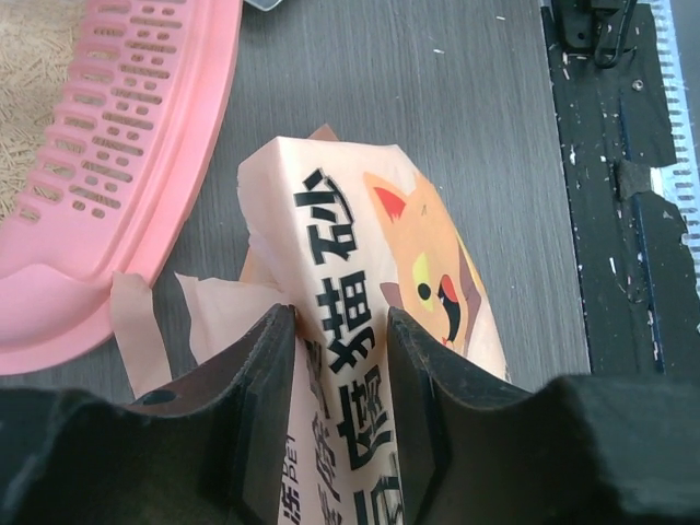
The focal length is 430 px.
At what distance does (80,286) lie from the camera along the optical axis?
0.182m

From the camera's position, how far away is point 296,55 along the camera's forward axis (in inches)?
12.50

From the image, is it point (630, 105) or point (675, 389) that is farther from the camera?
point (630, 105)

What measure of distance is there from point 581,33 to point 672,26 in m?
0.098

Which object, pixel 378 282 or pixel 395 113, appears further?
pixel 395 113

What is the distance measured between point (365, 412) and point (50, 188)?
0.174 meters

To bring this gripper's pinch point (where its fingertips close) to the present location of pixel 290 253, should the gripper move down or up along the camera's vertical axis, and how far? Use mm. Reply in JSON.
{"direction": "up", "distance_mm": 22}

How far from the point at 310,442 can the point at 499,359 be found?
12.7cm

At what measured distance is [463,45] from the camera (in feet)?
1.127

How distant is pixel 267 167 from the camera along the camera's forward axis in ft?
0.440

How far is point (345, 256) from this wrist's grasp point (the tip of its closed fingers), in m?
0.022

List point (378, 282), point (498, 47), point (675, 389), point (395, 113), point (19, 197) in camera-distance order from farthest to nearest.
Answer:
point (498, 47), point (395, 113), point (19, 197), point (378, 282), point (675, 389)

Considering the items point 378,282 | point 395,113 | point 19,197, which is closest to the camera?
point 378,282

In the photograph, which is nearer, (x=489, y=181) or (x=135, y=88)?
(x=135, y=88)

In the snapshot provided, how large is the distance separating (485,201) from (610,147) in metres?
0.128

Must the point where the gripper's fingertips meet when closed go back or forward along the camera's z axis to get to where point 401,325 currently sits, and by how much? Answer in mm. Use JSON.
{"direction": "back", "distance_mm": 26}

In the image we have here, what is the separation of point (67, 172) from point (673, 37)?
19.01 inches

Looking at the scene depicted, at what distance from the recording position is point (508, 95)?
34.5cm

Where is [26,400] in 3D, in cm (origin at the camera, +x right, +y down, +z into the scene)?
(-2.6, 1.1, 3.4)

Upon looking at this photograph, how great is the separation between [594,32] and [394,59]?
17.7cm

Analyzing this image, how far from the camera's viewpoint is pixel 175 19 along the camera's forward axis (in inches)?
8.09

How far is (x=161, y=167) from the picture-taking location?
0.656 feet

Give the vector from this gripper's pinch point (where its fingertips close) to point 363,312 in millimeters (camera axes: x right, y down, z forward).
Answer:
(8, -2, -6)

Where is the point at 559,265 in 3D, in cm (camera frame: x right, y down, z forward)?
(16.4, 0.0, 33.6)

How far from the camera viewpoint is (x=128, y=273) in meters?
0.195

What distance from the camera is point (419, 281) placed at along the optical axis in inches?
7.00

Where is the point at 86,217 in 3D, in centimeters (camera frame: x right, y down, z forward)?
(-11.8, -2.1, 19.1)
